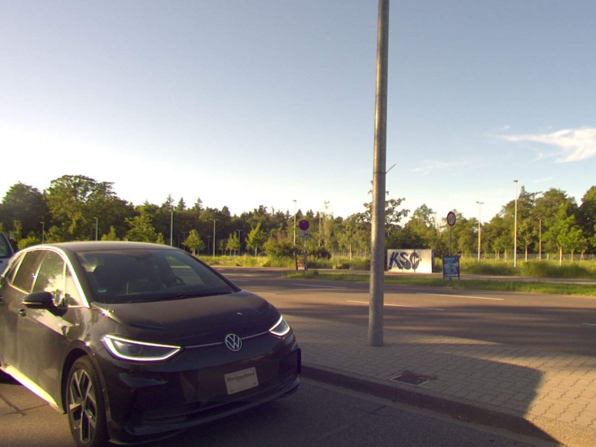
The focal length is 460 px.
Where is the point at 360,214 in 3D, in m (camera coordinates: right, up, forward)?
(4.41, 0.64, 31.80)

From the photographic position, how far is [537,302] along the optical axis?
470 inches

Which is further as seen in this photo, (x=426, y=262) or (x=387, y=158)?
(x=426, y=262)

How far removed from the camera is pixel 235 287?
15.7 ft

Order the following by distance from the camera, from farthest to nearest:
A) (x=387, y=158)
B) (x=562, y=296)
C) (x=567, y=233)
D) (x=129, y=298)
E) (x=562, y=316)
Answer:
(x=567, y=233) > (x=562, y=296) > (x=562, y=316) > (x=387, y=158) > (x=129, y=298)

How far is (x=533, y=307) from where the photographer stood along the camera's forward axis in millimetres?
10848

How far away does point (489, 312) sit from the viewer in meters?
9.91

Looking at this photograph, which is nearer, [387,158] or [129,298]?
[129,298]

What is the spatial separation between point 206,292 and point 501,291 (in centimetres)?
1457

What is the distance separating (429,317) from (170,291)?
18.9 ft

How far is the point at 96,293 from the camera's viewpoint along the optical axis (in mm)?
3977

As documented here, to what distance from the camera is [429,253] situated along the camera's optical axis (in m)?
27.1

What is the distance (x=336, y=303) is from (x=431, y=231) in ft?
125

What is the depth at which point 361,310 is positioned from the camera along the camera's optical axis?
34.8 feet

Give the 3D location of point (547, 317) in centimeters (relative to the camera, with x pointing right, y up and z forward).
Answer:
(526, -192, 920)

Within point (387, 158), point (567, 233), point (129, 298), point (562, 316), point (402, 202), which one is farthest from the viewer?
point (567, 233)

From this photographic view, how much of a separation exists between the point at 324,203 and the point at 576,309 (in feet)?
160

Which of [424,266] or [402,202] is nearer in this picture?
[424,266]

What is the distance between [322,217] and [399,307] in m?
47.3

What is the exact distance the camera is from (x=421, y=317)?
9369 millimetres

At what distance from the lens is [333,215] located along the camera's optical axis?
2318 inches

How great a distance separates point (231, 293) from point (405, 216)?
28157mm

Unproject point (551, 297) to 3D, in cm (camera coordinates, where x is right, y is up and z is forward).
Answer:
(813, -230, 1399)
